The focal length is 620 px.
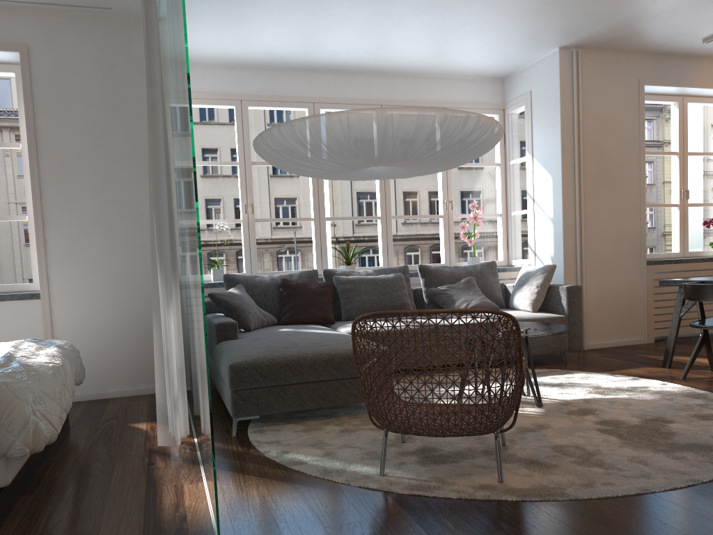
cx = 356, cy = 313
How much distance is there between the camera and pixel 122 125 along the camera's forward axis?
4520mm

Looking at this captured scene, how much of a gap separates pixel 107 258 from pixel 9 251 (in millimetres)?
60188

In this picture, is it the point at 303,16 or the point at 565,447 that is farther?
the point at 303,16

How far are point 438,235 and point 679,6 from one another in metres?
50.4

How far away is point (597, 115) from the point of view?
577cm

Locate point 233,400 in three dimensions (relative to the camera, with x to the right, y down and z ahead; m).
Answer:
(-0.67, 0.47, 3.35)

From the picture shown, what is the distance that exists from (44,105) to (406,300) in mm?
3149

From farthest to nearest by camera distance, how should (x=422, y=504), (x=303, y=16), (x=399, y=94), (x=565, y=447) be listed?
(x=399, y=94) → (x=303, y=16) → (x=565, y=447) → (x=422, y=504)

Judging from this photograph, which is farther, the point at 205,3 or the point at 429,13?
the point at 429,13

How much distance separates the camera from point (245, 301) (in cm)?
481

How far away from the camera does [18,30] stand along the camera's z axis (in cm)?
429

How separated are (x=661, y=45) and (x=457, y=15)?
7.33ft

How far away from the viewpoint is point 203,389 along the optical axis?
2.25 m

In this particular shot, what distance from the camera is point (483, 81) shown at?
6.43m

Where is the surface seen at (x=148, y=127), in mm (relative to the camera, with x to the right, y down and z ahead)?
(-997, -895, 2954)

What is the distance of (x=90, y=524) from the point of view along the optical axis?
7.38 ft

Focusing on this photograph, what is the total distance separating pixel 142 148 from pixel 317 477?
3.08m

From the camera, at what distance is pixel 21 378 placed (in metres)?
2.43

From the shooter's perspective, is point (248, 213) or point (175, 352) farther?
point (248, 213)

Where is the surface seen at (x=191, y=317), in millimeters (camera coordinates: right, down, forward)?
(-739, 16, 2764)

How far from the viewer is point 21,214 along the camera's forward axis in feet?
185

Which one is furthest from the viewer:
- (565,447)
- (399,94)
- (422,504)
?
(399,94)

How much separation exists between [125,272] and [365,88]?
118 inches
